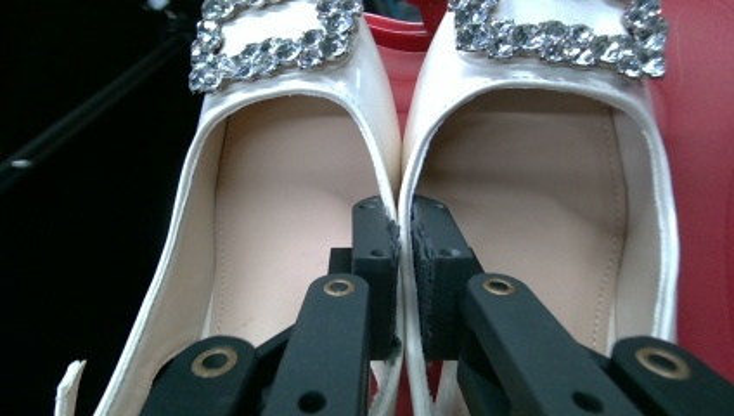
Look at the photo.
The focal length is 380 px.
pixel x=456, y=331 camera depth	3.0 inches
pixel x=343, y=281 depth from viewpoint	2.8 inches
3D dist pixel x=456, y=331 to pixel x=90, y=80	46.0 inches
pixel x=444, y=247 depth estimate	3.1 inches
